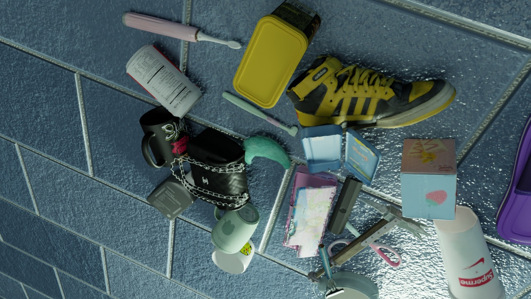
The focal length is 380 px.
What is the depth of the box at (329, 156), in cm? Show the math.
Endpoints: (300, 140), (381, 158)
Real span ≈ 13.1 cm
Span in pixels = √((381 - 300)² + (158 - 140)²) = 83 px
Depth = focal length · real span / span in pixels = 380 · 13.1 / 83 = 60.0 cm
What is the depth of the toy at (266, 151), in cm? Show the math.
Endpoints: (243, 149), (288, 154)
Real span ≈ 8.9 cm
Span in pixels = √((288 - 243)² + (154 - 149)²) = 45 px
Depth = focal length · real span / span in pixels = 380 · 8.9 / 45 = 75.2 cm
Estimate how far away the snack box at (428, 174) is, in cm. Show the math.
Endpoints: (428, 138), (428, 219)
Real span ≈ 12.8 cm
Span in pixels = 219 - 138 = 81 px
Depth = focal length · real span / span in pixels = 380 · 12.8 / 81 = 60.0 cm
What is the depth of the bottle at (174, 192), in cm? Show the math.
Endpoints: (153, 206), (190, 172)
Real span ≈ 11.9 cm
Span in pixels = √((190 - 153)² + (206 - 172)²) = 50 px
Depth = focal length · real span / span in pixels = 380 · 11.9 / 50 = 90.4 cm
